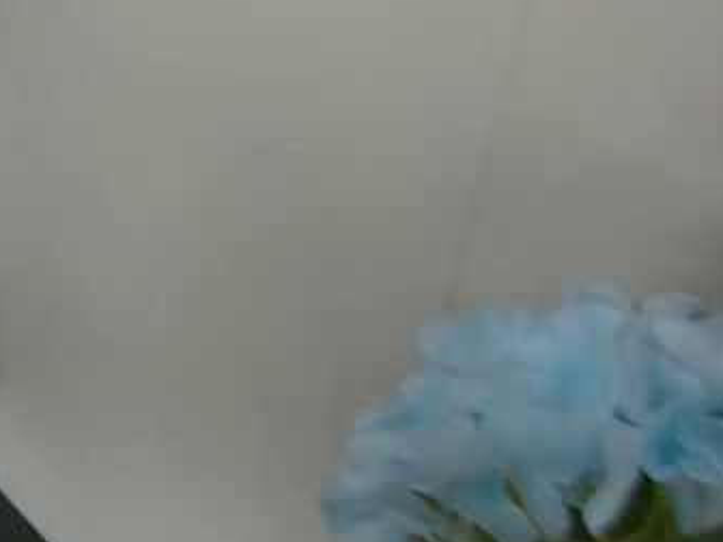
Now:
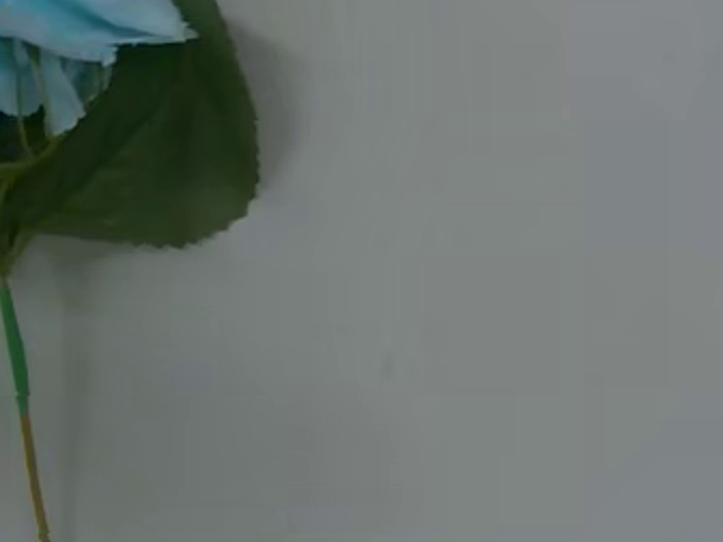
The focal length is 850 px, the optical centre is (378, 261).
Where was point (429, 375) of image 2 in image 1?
out of view
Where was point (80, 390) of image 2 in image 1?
out of view
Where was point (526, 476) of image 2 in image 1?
out of view
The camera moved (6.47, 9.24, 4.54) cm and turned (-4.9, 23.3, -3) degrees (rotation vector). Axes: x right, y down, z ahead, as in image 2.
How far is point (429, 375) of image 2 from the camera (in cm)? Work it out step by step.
Match in image 1: out of view, so can't triangulate
Depth by eye ≈ 25.5 cm
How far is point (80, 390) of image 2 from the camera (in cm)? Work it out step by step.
Match in image 1: out of view, so can't triangulate
Depth by eye ≈ 29.5 cm
